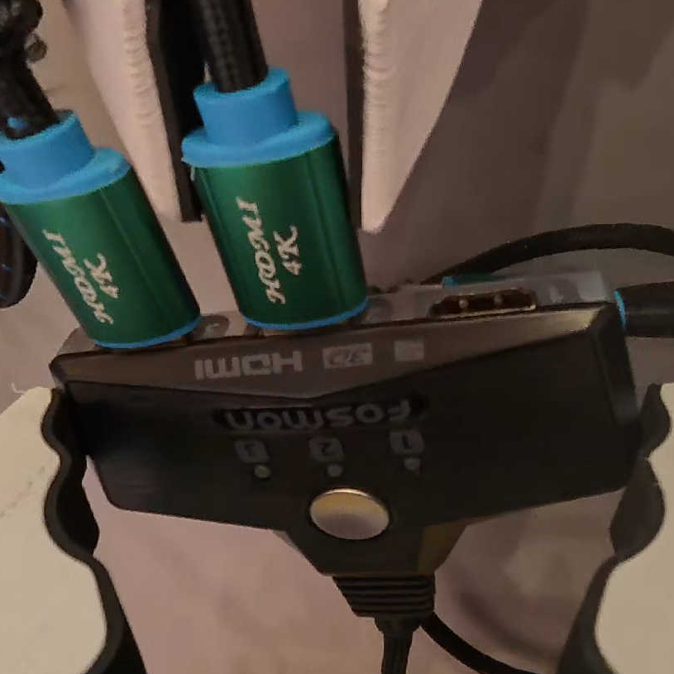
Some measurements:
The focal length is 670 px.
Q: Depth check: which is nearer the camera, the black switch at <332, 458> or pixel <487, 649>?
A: Pretty sure it's the black switch at <332, 458>.
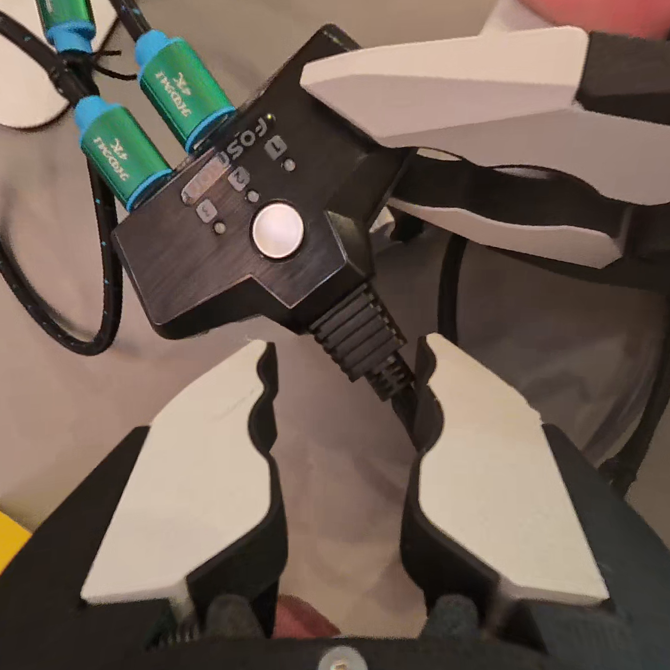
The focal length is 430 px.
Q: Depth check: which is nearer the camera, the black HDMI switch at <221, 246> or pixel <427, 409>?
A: Pretty sure it's pixel <427, 409>.
